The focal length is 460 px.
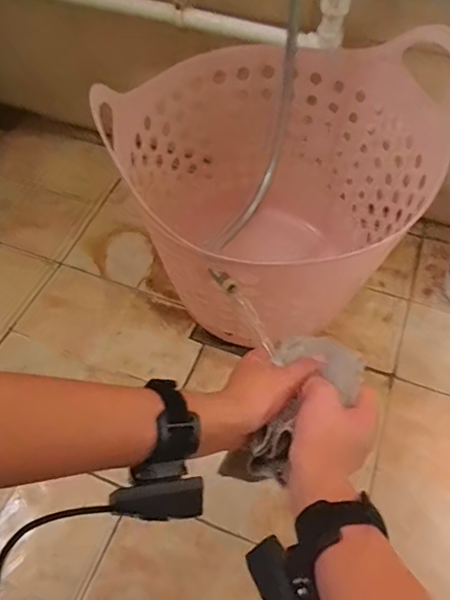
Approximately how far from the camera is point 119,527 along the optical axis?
0.594m

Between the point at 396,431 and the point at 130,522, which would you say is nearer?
the point at 130,522

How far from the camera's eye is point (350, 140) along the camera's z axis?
713mm

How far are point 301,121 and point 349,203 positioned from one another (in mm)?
153

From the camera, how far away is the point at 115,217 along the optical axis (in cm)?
90.0

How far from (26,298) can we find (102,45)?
0.697 meters

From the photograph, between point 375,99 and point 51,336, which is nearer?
point 375,99

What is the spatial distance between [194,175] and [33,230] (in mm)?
326

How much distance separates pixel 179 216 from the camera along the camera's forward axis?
817 mm

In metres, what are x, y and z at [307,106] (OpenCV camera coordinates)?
(0.128, -0.298, 0.714)

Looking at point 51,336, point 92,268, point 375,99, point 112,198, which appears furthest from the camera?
point 112,198

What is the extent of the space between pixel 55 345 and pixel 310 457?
1.681 ft

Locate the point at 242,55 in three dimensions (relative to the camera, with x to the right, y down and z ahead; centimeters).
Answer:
(2.5, -35.1, 66.9)

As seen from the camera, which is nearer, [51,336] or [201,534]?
[201,534]

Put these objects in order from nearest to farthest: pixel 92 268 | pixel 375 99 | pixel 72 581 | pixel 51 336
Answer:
pixel 72 581, pixel 375 99, pixel 51 336, pixel 92 268

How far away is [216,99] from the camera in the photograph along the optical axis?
701mm

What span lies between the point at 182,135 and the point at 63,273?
321mm

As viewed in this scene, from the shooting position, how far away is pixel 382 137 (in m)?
0.654

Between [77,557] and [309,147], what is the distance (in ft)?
2.271

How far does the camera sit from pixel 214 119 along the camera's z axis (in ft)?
2.377

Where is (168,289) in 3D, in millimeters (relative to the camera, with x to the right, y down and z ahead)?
(-98, -18, 807)

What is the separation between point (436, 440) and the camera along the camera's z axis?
64.9 cm

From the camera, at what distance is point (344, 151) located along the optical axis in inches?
28.86
